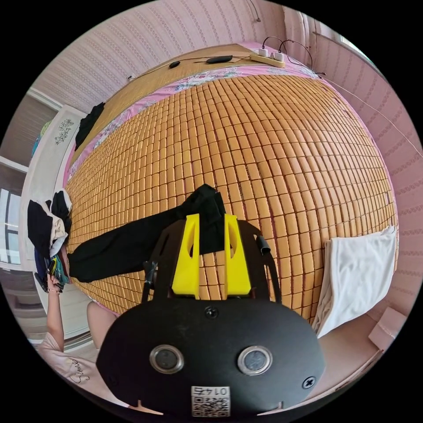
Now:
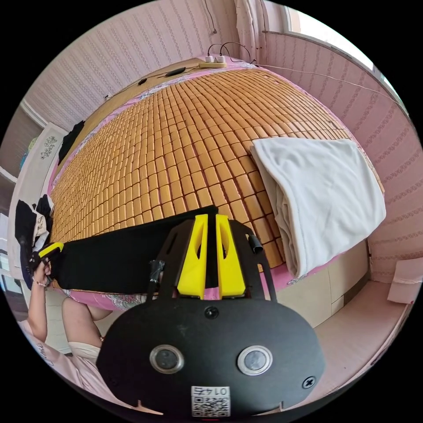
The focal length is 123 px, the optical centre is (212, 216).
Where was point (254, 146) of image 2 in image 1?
[331, 248]
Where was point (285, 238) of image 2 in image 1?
[316, 319]
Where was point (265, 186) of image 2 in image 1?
[322, 284]
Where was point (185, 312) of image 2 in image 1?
on the gripper
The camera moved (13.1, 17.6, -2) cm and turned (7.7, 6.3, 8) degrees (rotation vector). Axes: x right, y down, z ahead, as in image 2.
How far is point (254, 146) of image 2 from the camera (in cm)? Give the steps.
Same point in image 1: (331, 248)
Lens distortion: too large to triangulate
Estimated depth: about 19.2 cm
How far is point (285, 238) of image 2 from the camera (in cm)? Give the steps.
Same point in image 1: (316, 319)
Lens distortion: too large to triangulate
Estimated depth: about 16.2 cm
